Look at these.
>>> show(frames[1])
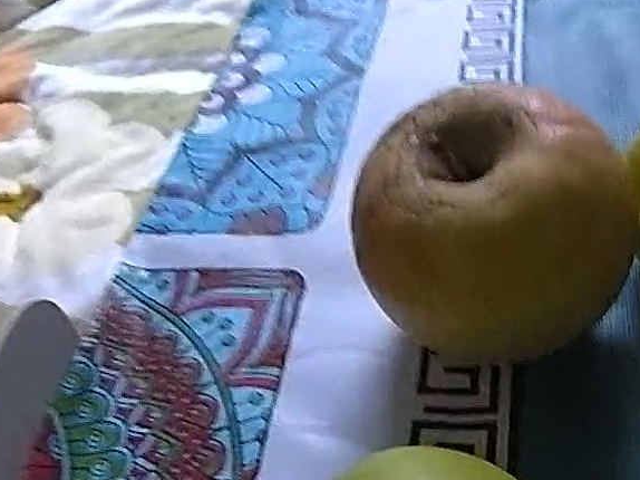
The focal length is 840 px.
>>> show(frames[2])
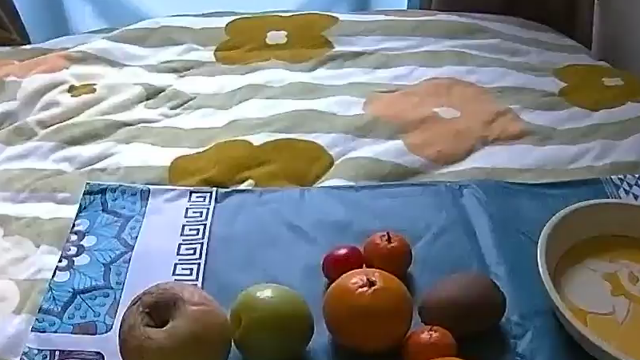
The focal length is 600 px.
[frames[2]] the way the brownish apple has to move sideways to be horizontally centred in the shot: right.
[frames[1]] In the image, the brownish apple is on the right.
